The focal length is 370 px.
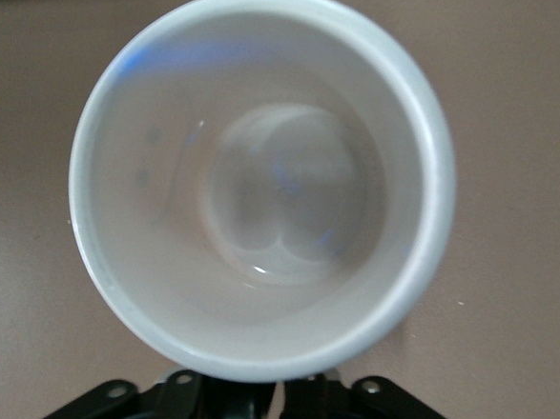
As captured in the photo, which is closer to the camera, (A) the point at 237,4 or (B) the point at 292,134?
(A) the point at 237,4

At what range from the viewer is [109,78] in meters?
0.092

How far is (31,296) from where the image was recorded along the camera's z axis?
0.191 metres

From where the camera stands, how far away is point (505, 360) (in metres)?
0.162

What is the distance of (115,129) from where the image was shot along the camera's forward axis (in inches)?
3.89

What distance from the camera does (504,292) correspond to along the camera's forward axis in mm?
162

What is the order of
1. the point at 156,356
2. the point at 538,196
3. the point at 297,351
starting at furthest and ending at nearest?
the point at 156,356
the point at 538,196
the point at 297,351

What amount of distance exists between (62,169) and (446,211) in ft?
0.600

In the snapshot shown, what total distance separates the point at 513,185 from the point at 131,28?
0.196 meters

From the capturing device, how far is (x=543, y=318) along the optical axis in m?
0.160

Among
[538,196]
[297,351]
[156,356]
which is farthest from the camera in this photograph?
[156,356]

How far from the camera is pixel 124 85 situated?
0.312 feet

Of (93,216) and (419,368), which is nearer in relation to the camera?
(93,216)

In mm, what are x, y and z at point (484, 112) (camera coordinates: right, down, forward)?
(90, -43, 163)

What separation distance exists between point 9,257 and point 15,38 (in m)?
0.115

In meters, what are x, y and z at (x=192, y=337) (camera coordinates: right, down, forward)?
(-0.021, 0.031, 0.089)

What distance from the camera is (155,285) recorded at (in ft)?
0.324

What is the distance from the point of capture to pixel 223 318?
0.105 m

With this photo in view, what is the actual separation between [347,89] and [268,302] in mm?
79

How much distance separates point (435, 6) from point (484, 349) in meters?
0.156

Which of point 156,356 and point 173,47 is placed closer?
point 173,47

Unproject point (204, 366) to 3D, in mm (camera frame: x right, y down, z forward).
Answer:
(-17, 36, 85)

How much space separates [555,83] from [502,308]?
0.101 metres
